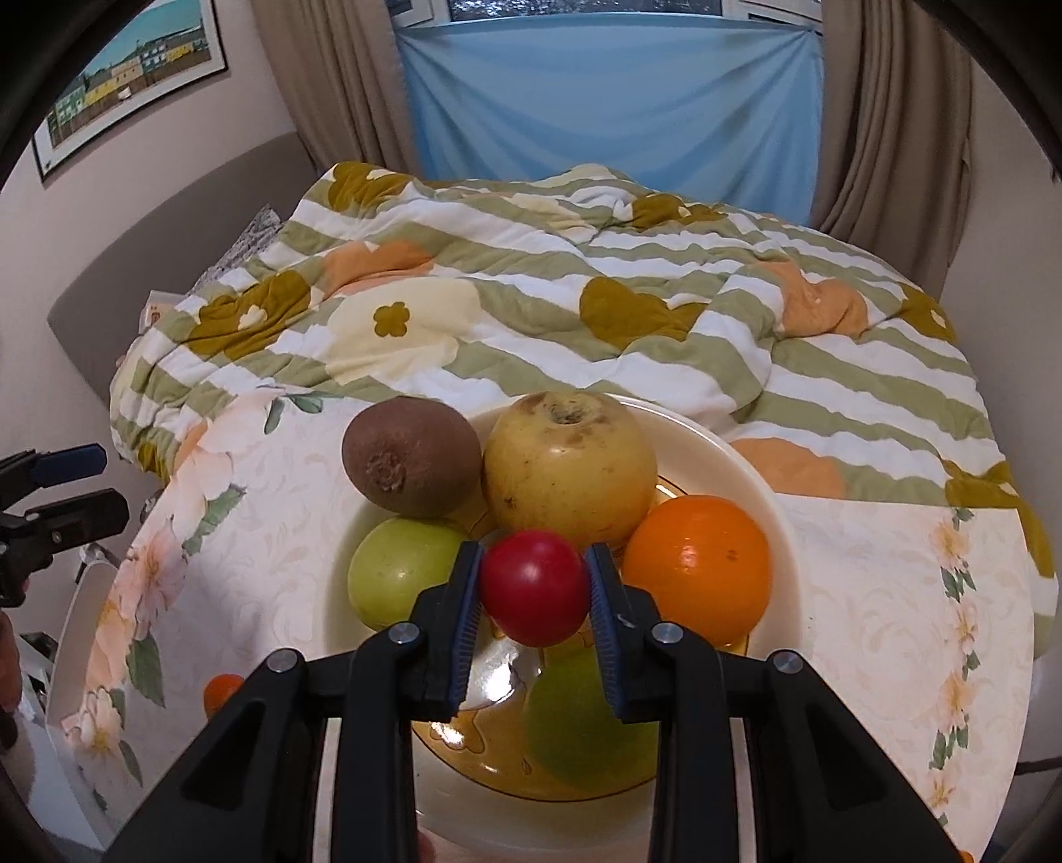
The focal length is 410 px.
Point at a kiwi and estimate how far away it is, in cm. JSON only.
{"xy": [410, 457], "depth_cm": 13.0}
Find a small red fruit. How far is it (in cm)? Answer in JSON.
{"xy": [534, 585], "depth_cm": 9.9}
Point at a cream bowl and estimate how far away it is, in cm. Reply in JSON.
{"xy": [783, 553], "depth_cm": 13.8}
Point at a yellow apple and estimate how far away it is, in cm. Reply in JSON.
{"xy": [570, 468], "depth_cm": 13.8}
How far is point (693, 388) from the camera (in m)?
0.395
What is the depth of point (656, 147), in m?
0.940
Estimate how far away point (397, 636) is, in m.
0.072
